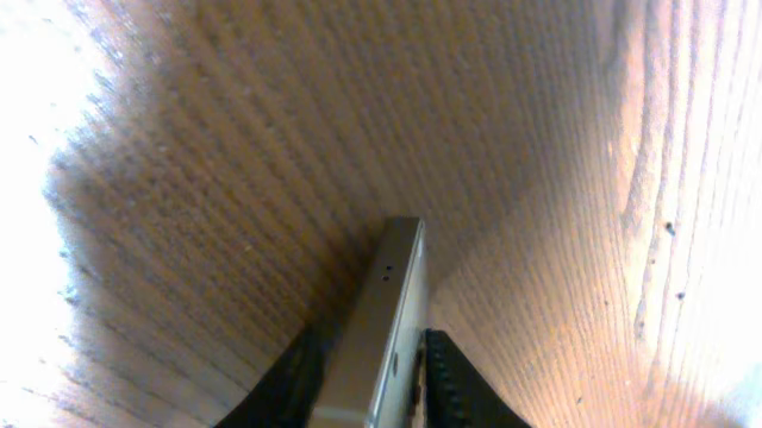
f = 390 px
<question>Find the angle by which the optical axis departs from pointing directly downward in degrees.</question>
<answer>Approx. 37 deg</answer>
